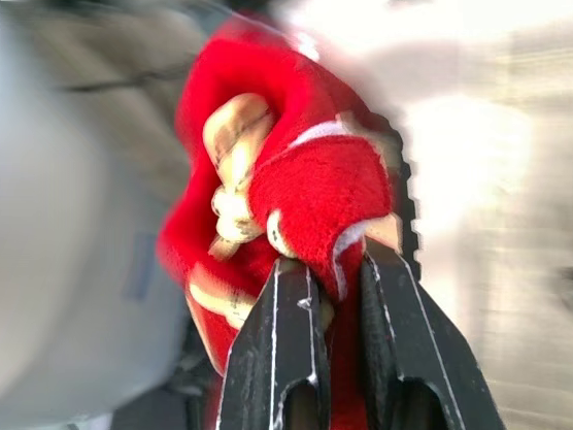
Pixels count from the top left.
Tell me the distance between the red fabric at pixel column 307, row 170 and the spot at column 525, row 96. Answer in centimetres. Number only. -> 28.9
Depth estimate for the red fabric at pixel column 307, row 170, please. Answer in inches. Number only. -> 3.2
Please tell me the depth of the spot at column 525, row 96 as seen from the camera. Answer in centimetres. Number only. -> 29.7
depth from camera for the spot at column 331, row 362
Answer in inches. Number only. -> 3.2
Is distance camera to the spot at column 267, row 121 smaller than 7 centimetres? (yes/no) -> No
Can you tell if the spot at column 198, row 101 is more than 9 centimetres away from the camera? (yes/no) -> Yes
